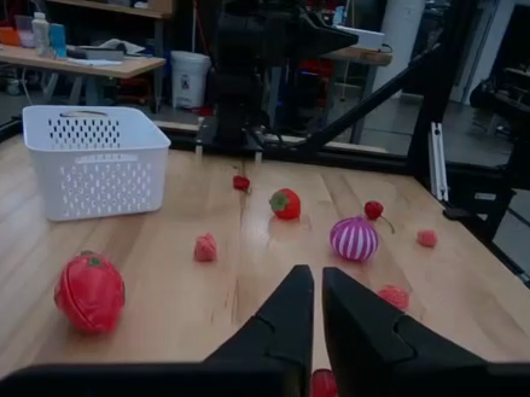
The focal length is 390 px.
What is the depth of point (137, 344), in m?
0.294
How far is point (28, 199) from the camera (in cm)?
46.6
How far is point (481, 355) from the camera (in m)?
0.339
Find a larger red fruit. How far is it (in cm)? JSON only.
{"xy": [89, 296], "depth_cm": 28.3}
